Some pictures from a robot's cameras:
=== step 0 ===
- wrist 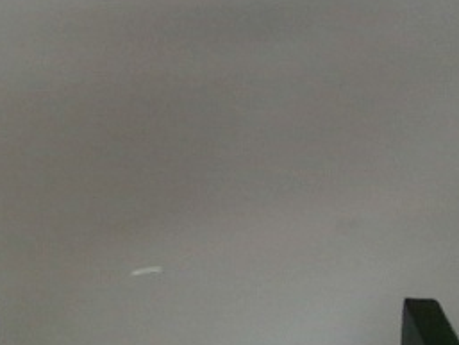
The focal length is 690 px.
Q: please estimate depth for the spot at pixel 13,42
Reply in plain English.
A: Seen from the camera, the spot at pixel 13,42 lies at a depth of 456 mm.
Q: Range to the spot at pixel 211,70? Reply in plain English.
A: The spot at pixel 211,70 lies at roughly 517 mm from the camera.
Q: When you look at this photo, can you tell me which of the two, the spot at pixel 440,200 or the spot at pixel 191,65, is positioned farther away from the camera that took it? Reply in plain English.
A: From the camera's viewpoint, the farther of the spot at pixel 440,200 and the spot at pixel 191,65 is the spot at pixel 440,200.
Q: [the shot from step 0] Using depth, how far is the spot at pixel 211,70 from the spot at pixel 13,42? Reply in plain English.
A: Taking depth into account, the spot at pixel 211,70 and the spot at pixel 13,42 are 144 mm apart.
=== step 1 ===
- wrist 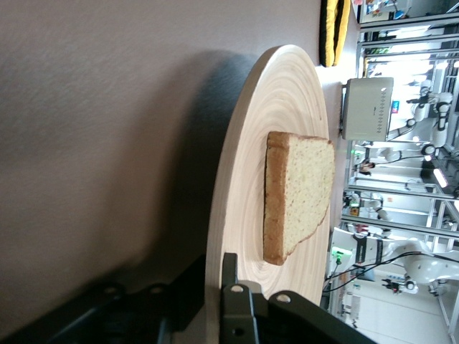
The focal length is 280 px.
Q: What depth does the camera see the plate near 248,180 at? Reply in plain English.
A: The image puts the plate near 248,180 at a depth of 207 mm.
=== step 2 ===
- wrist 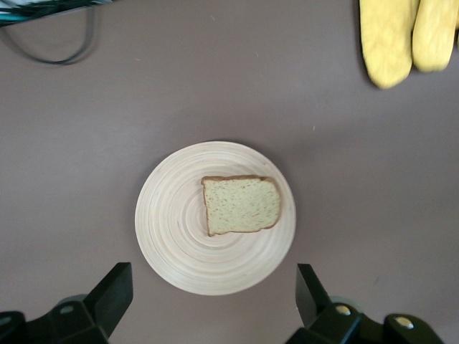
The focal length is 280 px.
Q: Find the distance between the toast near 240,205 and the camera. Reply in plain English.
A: The distance from the camera to the toast near 240,205 is 524 mm.
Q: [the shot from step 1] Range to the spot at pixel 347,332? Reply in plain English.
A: In camera coordinates, the spot at pixel 347,332 has a depth of 92 mm.
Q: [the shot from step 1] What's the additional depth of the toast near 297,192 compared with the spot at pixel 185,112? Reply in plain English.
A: Behind the spot at pixel 185,112, at a greater camera distance, sits the toast near 297,192, by 89 mm.
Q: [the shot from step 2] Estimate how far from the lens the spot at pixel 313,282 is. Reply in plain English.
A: From where the picture was taken, the spot at pixel 313,282 is about 127 mm away.
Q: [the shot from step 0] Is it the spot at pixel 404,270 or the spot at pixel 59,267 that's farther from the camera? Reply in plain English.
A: Comparing the spot at pixel 404,270 with the spot at pixel 59,267, the object at greater depth is the spot at pixel 404,270.
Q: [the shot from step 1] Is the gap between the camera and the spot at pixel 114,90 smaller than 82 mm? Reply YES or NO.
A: NO
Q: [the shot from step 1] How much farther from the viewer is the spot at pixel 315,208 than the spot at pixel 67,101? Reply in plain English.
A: The spot at pixel 315,208 is farther from the camera than the spot at pixel 67,101 by 200 mm.
